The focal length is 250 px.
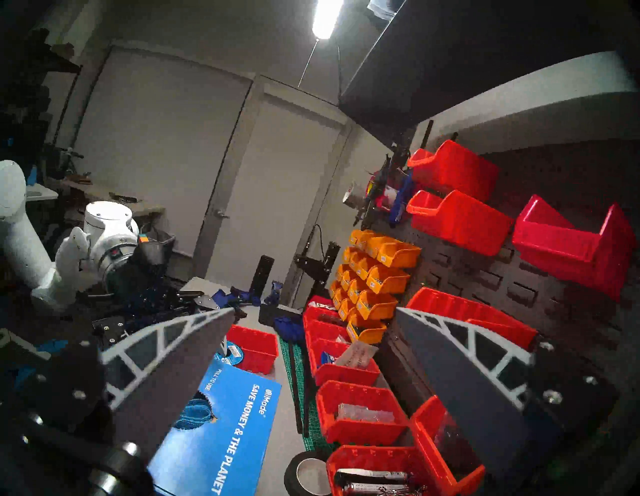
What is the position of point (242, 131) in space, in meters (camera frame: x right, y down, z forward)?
(-0.730, -1.137, 2.346)

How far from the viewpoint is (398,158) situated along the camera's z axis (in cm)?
98.5

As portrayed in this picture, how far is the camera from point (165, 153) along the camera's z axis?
7.515ft

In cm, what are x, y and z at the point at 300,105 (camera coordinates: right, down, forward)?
(-15.3, -139.9, 233.6)

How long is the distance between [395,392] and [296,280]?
7.368ft

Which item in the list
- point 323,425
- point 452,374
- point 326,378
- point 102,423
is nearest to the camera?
point 102,423

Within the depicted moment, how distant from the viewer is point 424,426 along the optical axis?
0.25 metres

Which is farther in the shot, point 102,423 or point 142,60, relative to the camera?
point 142,60

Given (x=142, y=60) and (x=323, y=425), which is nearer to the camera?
(x=323, y=425)

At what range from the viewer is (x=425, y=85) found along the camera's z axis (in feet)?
2.02

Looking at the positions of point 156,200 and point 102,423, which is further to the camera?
point 156,200

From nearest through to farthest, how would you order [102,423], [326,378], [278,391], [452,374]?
[102,423], [452,374], [278,391], [326,378]

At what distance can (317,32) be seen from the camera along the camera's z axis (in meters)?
0.78

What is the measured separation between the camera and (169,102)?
2195mm

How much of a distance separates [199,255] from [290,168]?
133.6 cm

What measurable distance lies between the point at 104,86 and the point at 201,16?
4.154ft

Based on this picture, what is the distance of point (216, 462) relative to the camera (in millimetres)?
174

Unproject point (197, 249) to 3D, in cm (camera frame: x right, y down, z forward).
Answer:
(-125.4, 4.0, 251.2)

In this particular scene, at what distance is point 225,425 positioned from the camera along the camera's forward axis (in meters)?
0.22

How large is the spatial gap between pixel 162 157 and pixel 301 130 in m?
1.45

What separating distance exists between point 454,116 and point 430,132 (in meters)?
0.13

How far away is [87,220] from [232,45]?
272.6 cm

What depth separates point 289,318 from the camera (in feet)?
3.07
